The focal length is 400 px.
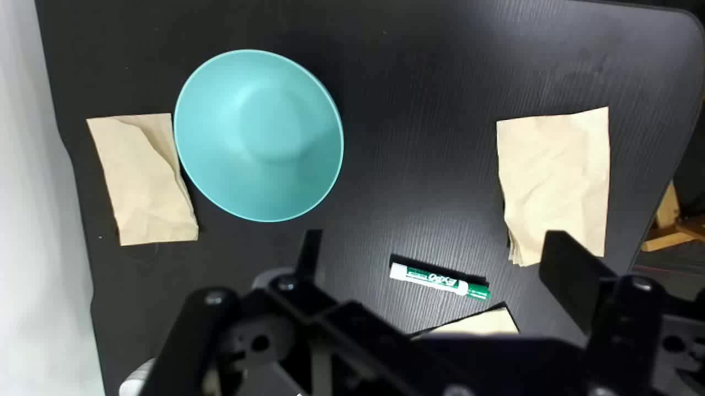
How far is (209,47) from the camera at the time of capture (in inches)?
17.43

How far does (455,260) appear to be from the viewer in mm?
486

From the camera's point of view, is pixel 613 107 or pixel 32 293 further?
pixel 32 293

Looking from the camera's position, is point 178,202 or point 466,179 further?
point 178,202

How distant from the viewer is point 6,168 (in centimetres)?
48.2

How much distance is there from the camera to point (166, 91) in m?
0.47

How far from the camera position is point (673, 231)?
3.863ft

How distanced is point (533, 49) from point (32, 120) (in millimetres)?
579

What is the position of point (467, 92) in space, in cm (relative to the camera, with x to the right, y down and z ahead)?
(11.4, -11.0, 41.3)

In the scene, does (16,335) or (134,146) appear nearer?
(134,146)

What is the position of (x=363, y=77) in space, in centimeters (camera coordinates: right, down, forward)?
(0.8, -12.9, 42.6)

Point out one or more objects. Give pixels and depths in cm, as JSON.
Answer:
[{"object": "cylindrical green-and-white marker", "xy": [440, 280], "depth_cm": 48.5}]

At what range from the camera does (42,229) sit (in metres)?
0.54

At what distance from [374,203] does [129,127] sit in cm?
31.0

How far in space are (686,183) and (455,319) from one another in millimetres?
1072

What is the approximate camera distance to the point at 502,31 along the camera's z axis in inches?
15.28

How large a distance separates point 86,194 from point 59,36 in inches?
7.75

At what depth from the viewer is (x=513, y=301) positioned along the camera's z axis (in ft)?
1.63
